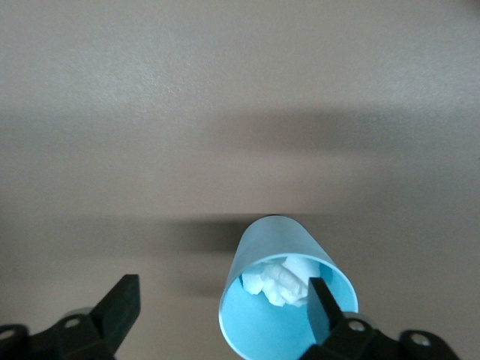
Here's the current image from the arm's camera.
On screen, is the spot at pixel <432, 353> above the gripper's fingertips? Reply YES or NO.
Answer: NO.
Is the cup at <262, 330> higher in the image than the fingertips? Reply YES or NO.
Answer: NO.
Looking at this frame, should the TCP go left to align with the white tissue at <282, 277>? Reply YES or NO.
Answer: NO
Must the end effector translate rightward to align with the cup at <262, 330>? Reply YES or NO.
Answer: YES
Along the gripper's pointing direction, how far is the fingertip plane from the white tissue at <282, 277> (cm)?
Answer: 3.0 cm or so.
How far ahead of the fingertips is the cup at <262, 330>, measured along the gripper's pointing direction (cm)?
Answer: 2.6 cm ahead.
